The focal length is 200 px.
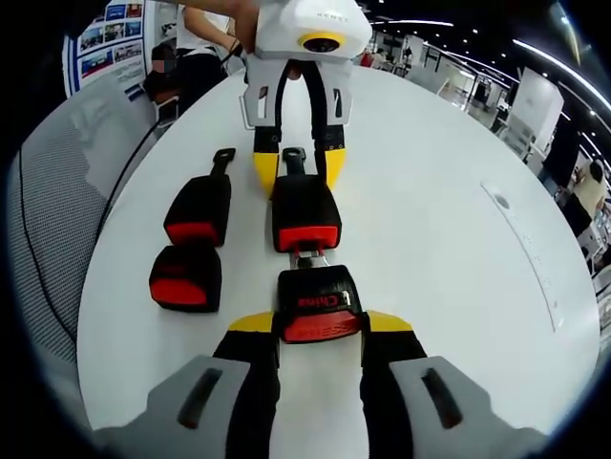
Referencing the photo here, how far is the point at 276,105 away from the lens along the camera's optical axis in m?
0.143

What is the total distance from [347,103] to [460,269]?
0.636 feet

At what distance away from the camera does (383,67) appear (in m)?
3.507

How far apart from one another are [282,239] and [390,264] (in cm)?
9.3

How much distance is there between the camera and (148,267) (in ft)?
0.445

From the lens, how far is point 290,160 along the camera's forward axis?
0.223m

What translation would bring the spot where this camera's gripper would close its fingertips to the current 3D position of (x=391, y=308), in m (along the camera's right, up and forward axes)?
(0.057, 0.001, 0.011)

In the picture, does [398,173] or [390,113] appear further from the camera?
[390,113]

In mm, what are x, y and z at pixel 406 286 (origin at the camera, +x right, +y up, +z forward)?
(78, -48, 148)

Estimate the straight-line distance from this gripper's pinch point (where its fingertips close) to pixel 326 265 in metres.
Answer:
0.040

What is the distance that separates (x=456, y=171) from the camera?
28.4cm

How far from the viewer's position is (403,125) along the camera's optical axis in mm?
363

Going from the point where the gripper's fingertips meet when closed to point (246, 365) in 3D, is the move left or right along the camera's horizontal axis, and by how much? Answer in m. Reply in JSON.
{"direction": "left", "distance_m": 0.027}

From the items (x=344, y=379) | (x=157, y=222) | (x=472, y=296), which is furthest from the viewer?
(x=157, y=222)

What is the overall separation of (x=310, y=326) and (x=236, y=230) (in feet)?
0.348

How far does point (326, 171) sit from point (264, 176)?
0.187ft

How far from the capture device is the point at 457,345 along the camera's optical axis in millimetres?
113

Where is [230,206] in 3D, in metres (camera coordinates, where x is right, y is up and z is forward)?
(-0.080, 0.022, 0.189)

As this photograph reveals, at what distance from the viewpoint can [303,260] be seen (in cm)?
14.6

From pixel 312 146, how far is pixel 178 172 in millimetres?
190

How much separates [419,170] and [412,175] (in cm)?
2.5

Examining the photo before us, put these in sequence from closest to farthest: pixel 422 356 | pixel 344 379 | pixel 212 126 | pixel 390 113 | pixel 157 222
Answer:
pixel 422 356, pixel 344 379, pixel 157 222, pixel 212 126, pixel 390 113

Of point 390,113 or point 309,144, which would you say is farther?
point 390,113

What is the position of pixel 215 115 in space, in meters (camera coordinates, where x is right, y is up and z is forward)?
(-0.210, 0.246, 0.355)

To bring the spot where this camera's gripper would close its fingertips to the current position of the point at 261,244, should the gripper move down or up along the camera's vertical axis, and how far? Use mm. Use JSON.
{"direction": "up", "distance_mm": 48}

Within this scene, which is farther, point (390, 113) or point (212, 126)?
point (390, 113)

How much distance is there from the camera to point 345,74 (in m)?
0.139
